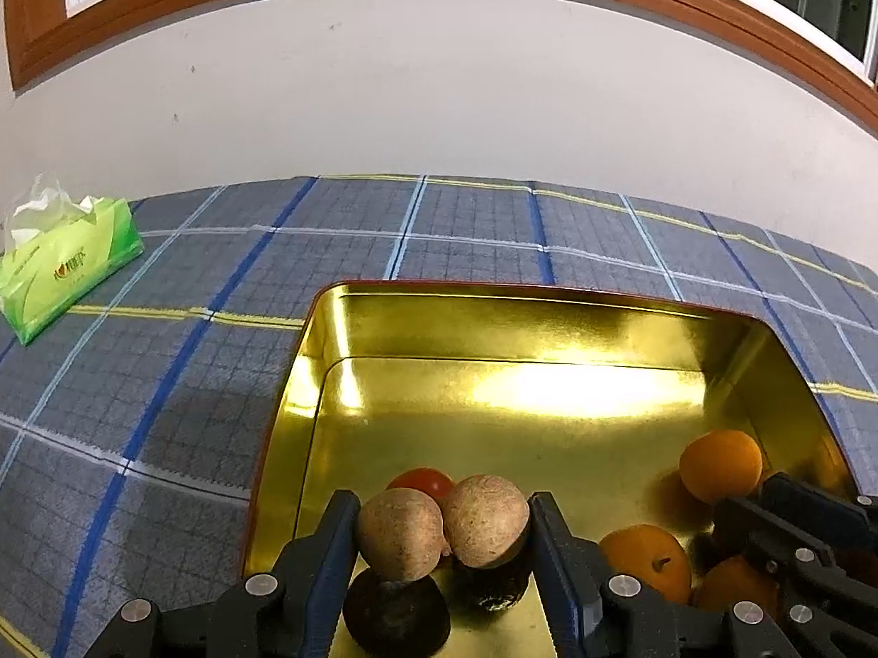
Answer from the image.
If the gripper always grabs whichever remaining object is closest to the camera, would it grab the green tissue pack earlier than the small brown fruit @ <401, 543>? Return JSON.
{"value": "no"}
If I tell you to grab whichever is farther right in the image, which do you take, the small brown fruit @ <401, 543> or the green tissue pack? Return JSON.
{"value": "the small brown fruit"}
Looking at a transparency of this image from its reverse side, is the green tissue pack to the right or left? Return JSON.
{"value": "right"}
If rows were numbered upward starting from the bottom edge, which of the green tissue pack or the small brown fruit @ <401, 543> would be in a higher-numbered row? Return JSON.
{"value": "the green tissue pack"}
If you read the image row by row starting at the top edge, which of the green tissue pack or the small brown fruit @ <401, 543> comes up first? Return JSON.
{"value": "the green tissue pack"}
